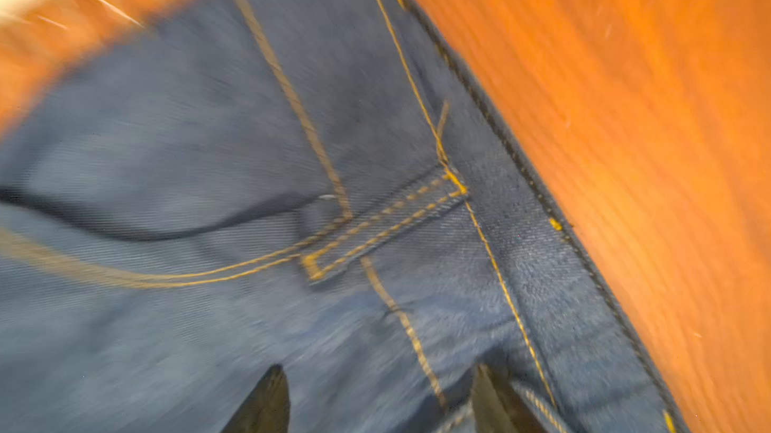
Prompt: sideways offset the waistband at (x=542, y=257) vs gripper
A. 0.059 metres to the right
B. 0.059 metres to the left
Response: A.

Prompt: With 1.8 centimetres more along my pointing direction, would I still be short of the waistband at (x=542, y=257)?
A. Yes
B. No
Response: A.

